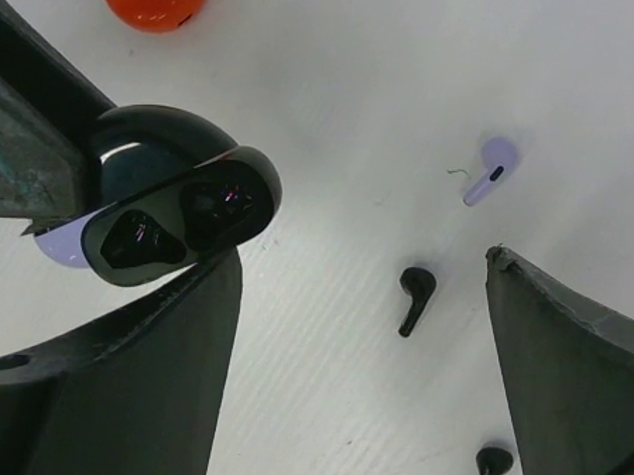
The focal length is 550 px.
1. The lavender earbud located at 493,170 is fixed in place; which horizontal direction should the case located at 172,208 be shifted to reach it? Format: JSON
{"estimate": "right"}
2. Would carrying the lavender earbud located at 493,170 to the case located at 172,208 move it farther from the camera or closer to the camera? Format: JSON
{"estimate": "closer"}
